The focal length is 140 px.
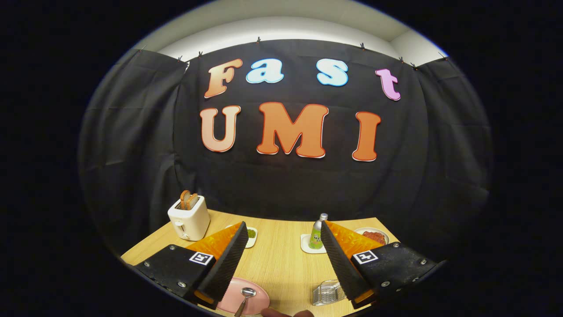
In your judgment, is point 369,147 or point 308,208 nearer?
point 369,147

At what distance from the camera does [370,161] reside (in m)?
0.70

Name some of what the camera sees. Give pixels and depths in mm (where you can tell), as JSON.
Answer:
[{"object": "wire cutlery holder", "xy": [327, 293]}, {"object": "metal spoon", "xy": [247, 294]}, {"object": "green bottle", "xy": [317, 234]}, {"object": "white toaster", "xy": [190, 218], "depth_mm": 422}]

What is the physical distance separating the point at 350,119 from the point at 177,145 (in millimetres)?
1130

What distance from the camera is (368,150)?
0.69 meters

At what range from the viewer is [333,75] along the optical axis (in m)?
0.62

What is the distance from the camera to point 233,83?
0.69 m

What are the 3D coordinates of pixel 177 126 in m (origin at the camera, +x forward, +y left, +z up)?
(0.778, 0.757, 0.309)

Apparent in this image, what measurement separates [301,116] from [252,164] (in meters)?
0.40

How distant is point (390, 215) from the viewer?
0.72 metres

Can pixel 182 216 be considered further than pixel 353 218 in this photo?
No

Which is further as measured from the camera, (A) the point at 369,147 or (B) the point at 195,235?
(A) the point at 369,147

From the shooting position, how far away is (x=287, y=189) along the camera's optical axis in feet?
2.60

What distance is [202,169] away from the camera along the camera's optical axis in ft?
2.81

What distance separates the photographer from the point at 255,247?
487 millimetres

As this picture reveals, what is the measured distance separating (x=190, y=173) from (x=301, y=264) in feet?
3.11

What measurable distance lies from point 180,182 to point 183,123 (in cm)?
50.0

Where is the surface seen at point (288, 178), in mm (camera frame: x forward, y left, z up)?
(780, -22, -88)
